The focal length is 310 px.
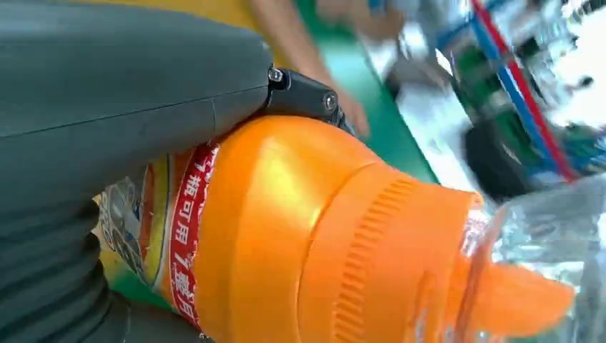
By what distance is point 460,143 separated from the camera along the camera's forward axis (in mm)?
842

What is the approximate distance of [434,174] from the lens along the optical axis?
2.175ft

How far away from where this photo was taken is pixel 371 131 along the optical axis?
0.582 meters

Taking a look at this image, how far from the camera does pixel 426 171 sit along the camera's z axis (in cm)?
64.6
